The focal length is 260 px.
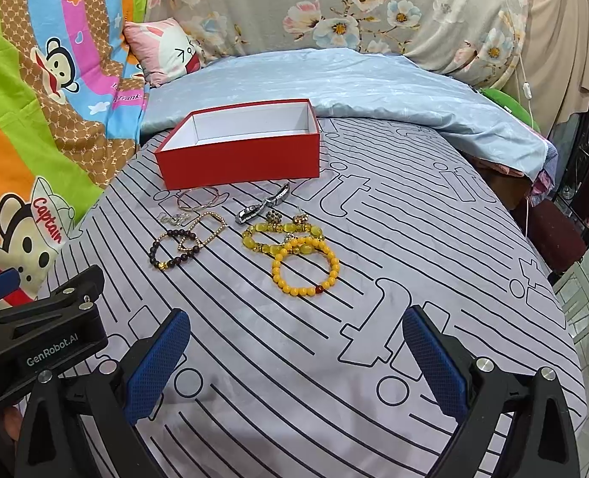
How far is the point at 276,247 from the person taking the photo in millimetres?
269

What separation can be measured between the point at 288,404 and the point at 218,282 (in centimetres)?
13.3

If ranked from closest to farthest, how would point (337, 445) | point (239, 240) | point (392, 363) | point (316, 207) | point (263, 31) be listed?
point (337, 445) → point (392, 363) → point (239, 240) → point (316, 207) → point (263, 31)

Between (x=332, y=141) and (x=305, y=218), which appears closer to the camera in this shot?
(x=305, y=218)

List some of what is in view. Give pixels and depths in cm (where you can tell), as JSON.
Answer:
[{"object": "orange bead bracelet", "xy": [305, 269]}, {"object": "pale blue quilt", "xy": [351, 84], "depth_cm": 64.2}]

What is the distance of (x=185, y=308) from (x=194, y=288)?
0.079ft

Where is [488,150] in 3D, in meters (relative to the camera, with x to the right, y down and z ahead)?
(0.470, -0.215, 0.486)

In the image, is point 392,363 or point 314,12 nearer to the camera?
point 392,363

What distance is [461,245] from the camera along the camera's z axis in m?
0.26

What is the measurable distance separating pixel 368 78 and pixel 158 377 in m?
0.90

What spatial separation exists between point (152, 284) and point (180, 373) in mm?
105

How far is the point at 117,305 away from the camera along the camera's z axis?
0.739 feet

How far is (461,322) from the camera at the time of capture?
0.20 meters

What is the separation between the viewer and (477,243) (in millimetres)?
261

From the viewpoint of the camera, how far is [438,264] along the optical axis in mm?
246

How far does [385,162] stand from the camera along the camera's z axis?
0.39 m

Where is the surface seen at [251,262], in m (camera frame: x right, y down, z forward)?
(-0.043, 0.024, 0.262)

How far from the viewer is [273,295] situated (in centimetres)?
23.4
